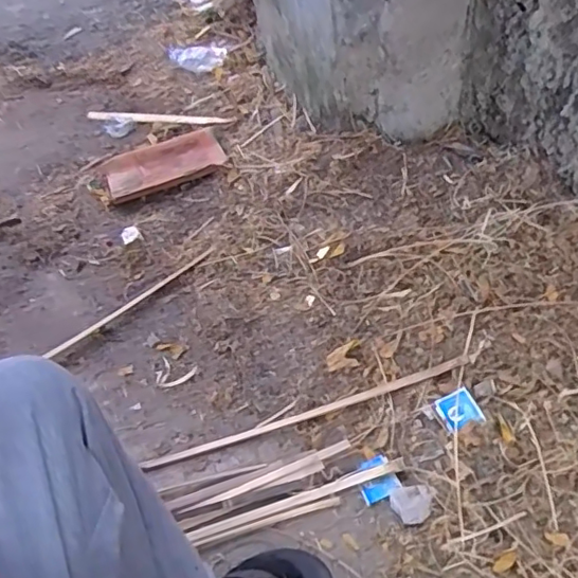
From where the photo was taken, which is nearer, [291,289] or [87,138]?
[291,289]

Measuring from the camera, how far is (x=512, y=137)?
4.062ft

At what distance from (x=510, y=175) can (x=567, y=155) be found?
0.11m

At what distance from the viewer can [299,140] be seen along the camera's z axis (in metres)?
1.46

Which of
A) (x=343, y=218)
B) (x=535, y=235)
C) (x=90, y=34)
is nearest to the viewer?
(x=535, y=235)

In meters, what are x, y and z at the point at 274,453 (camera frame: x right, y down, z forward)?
(-0.023, 0.264, 0.970)

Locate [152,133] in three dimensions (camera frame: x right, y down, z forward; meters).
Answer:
(-0.371, -0.422, 1.646)

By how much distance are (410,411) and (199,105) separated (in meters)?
1.12

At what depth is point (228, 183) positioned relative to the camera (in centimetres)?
142.9

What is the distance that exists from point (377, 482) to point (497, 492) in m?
0.17

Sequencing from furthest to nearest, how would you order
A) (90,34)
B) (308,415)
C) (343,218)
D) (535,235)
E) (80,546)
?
(90,34), (343,218), (535,235), (308,415), (80,546)

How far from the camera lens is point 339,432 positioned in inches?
38.54

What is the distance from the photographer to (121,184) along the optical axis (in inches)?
58.28

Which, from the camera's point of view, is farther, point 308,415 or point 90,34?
point 90,34

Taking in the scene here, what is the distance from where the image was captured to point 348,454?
94.9 cm

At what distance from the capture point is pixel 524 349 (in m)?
1.00

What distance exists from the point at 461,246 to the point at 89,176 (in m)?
0.96

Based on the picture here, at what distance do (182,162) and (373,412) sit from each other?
824 mm

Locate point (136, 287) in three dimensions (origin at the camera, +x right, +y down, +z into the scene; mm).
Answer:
(-323, -3, 1277)

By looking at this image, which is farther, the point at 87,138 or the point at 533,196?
the point at 87,138

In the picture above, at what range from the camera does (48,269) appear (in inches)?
52.73

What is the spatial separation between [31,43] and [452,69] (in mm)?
1489

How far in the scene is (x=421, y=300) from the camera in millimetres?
1091
